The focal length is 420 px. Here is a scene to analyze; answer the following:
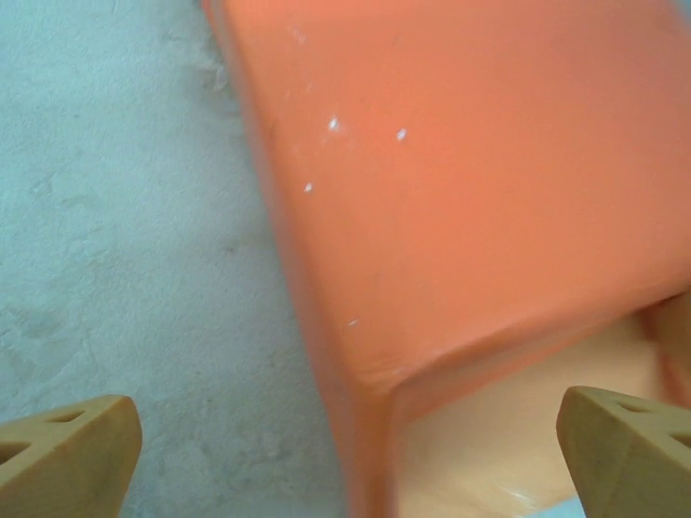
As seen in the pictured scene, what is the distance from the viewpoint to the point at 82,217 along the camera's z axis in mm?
168

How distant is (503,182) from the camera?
0.370 feet

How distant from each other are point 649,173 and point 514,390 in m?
0.087

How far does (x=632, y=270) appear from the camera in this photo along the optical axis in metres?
0.108

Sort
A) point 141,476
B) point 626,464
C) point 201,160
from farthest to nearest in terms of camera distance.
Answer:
point 201,160
point 141,476
point 626,464

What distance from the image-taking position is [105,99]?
0.186m

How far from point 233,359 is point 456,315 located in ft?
0.301

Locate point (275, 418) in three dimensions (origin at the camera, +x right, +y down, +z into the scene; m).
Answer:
(-0.024, 0.058, 0.152)

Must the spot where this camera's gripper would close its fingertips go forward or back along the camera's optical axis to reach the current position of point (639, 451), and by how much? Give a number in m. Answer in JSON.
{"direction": "back", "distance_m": 0.024}

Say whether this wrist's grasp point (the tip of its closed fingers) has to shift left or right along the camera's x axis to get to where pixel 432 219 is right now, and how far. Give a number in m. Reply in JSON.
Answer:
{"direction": "right", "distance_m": 0.022}

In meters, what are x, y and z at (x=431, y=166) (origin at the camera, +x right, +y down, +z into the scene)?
(0.024, -0.024, 0.111)

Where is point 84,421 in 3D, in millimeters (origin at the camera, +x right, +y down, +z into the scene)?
(-48, 31, 78)

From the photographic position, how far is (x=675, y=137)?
0.124 m

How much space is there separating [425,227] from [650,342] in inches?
4.95

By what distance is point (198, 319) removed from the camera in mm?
160

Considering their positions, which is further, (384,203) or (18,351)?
(18,351)

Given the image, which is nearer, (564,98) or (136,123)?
(564,98)

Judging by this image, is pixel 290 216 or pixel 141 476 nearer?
pixel 290 216

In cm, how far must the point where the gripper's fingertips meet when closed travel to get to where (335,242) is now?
3.9

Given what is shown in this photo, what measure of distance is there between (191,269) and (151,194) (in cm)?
3.7

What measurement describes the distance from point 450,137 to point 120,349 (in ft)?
0.443

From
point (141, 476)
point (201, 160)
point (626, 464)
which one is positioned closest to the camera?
point (626, 464)

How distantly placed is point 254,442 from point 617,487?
0.365 feet

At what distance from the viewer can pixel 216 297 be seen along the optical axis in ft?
0.536

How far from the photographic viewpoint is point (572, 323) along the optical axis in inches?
4.08

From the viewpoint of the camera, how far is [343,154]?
10.9 cm

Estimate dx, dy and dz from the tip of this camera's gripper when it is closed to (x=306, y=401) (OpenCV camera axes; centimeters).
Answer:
(-1.4, 1.9, 6.1)
